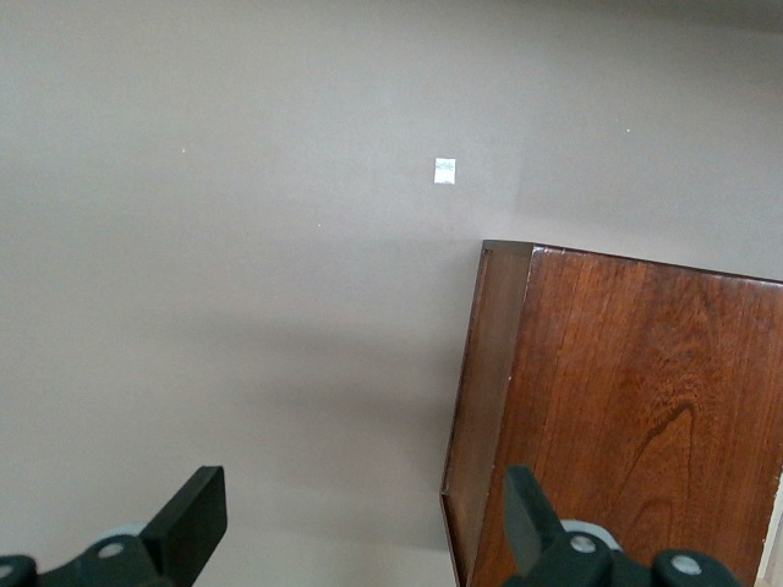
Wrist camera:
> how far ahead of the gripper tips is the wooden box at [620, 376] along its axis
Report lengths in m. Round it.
Approx. 0.23 m.
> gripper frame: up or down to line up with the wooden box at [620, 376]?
It's down in the gripper's frame.
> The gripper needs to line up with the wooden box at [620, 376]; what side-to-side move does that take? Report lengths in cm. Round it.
20 cm to the right, roughly.
